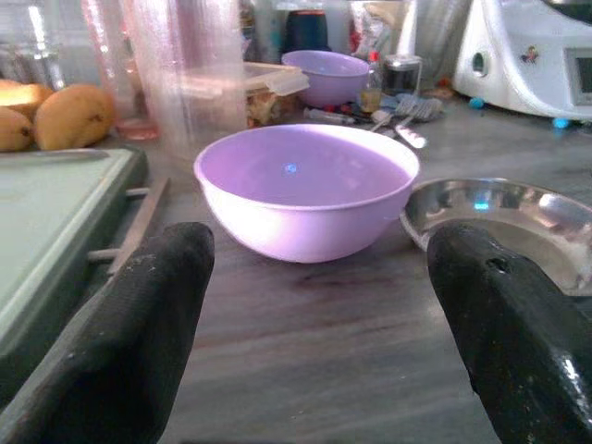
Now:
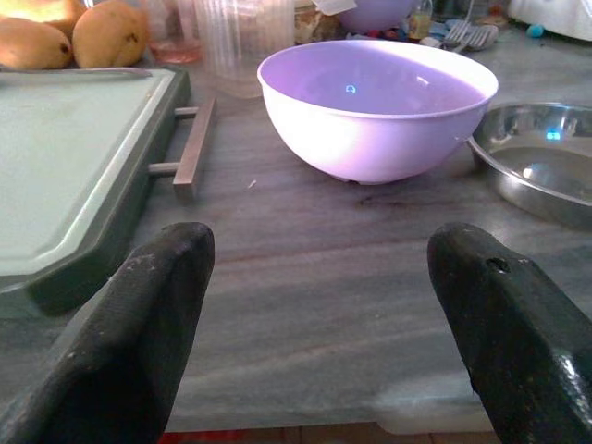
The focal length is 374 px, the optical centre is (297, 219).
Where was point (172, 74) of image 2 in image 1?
[129, 154]
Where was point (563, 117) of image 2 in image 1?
[489, 191]
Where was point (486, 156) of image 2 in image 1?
[414, 234]
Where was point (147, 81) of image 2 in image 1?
[103, 163]
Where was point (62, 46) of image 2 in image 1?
[22, 130]
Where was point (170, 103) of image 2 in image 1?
[122, 185]
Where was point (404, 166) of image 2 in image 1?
[335, 249]
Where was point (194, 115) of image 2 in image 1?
[144, 196]
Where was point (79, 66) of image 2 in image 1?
[38, 147]
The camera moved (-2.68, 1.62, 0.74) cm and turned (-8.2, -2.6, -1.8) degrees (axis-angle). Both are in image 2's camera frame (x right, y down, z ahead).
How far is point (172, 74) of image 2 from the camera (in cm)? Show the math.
Match in image 1: (129, 154)
Lens distortion: small
Without the rotation = (129, 154) rotated by (8.2, 2.6, 1.8) degrees = (146, 94)
Disparity in x = 146 − 172 = -26 px
Pixels from centre = 146 − 297 = -151 px
Depth = (focal length × move right − pixels from centre × move ahead) ÷ disparity = (374 × (-2.68) − (-151) × 0.74) ÷ (-26) = (-1002.32 − (-111.74)) ÷ (-26) = -890.58 ÷ (-26) = 34.3 cm
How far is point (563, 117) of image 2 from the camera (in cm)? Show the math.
Match in image 1: (489, 191)
Lens distortion: small
Without the rotation = (489, 191) rotated by (8.2, 2.6, 1.8) degrees = (517, 141)
Disparity in x = 517 − 563 = -46 px
Pixels from centre = 517 − 297 = 220 px
Depth = (focal length × move right − pixels from centre × move ahead) ÷ disparity = (374 × (-2.68) − 220 × 0.74) ÷ (-46) = (-1002.32 − 162.8) ÷ (-46) = -1165.12 ÷ (-46) = 25.3 cm
